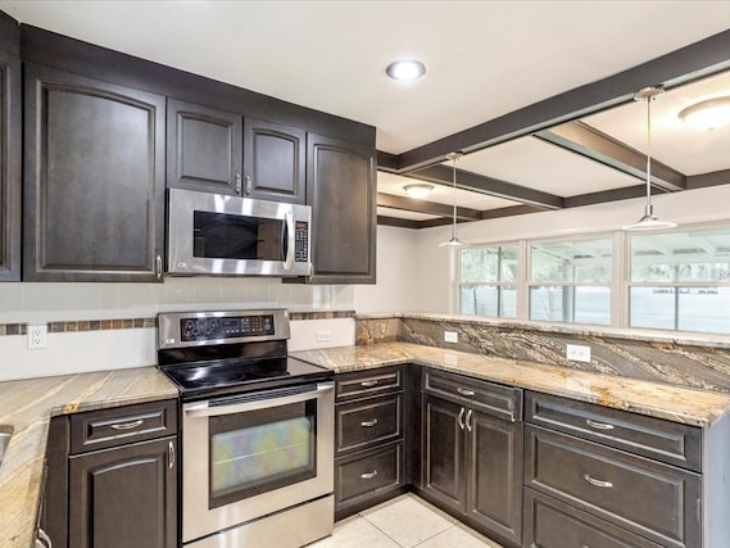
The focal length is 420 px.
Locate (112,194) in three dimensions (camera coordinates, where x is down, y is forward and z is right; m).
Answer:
(-0.37, 1.95, -1.18)

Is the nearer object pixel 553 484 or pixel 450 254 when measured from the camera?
pixel 553 484

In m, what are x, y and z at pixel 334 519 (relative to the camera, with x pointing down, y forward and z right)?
(1.41, 2.39, -0.18)

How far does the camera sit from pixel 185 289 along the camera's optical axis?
2489 millimetres

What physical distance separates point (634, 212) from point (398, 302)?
378cm

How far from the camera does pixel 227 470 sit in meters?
2.01

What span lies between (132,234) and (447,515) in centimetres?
238

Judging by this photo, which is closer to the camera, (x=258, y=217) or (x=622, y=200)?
(x=258, y=217)

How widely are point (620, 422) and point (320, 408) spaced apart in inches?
56.0

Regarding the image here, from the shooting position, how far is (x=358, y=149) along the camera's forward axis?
2.76 meters

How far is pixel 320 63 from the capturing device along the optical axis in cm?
197

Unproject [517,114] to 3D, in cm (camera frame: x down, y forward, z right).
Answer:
(-92, 242, 89)

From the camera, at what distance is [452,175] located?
386cm

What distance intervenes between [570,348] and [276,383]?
167 cm

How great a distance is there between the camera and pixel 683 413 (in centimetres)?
158

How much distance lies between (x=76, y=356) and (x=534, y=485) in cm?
241

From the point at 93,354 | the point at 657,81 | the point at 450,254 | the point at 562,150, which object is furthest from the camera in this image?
the point at 450,254

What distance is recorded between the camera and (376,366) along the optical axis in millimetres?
2539

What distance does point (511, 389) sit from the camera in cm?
214

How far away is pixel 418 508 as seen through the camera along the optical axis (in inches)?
103

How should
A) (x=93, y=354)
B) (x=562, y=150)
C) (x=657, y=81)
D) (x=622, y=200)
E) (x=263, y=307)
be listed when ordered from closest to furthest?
(x=657, y=81) → (x=93, y=354) → (x=263, y=307) → (x=562, y=150) → (x=622, y=200)

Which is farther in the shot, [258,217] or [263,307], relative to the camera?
[263,307]

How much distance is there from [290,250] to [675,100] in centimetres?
238
